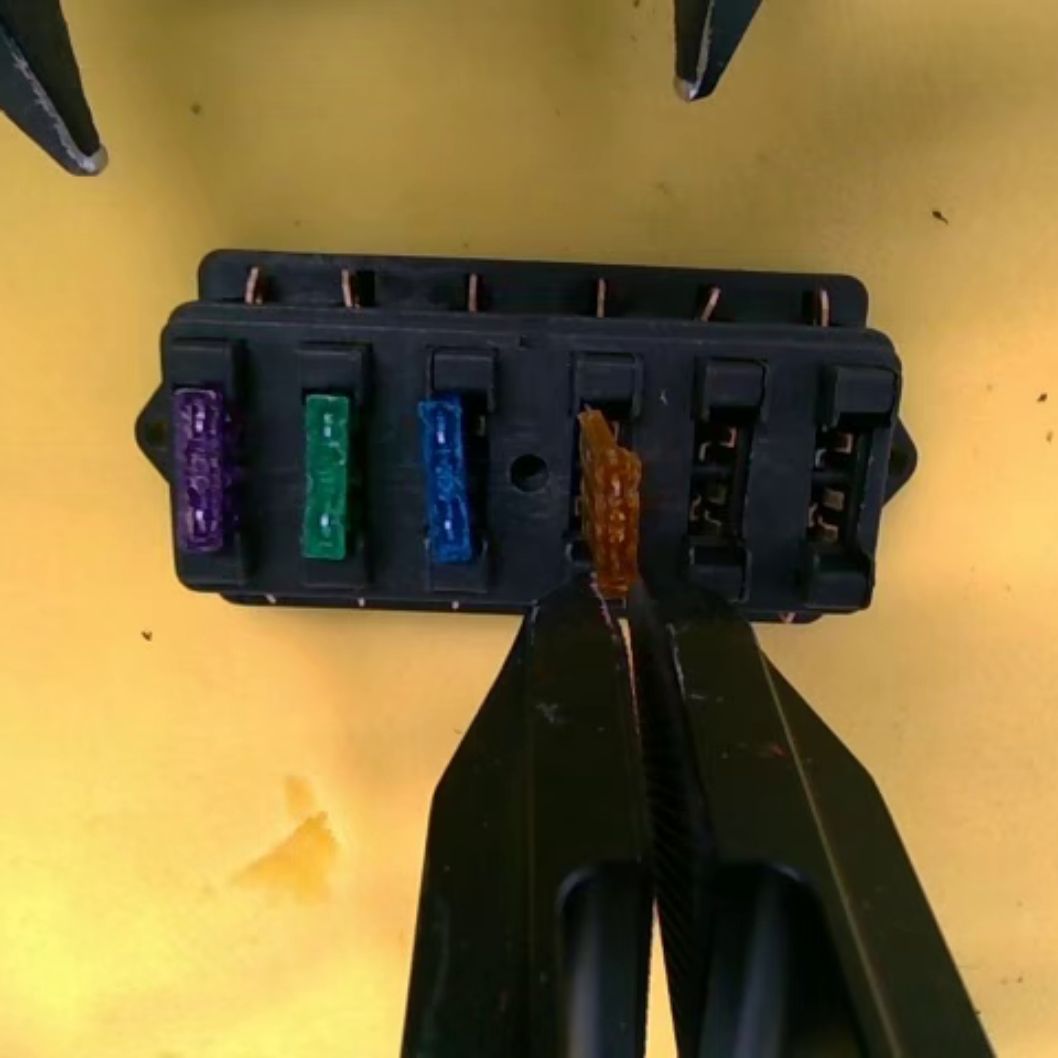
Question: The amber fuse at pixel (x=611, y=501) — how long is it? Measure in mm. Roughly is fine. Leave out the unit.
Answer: 22

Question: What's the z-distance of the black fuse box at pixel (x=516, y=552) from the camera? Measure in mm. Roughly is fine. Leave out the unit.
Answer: 115

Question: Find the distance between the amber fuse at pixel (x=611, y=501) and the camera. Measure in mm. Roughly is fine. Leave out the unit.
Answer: 106

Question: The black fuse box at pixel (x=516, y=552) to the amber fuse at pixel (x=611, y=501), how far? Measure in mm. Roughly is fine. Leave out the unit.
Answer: 16

